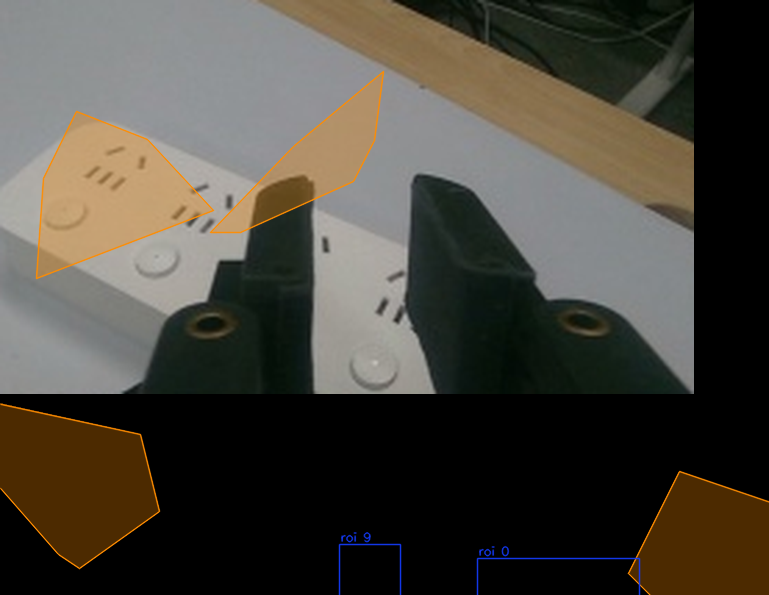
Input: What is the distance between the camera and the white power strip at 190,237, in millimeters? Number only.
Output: 213
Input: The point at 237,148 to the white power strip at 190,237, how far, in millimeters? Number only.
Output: 89
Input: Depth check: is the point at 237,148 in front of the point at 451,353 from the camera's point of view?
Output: No
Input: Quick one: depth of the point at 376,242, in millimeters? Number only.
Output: 222
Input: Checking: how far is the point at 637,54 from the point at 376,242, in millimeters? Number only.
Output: 1623
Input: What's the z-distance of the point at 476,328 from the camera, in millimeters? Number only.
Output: 78
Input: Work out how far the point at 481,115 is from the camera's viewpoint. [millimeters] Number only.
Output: 363
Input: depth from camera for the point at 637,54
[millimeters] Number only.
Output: 1616
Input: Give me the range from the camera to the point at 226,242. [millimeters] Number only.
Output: 214
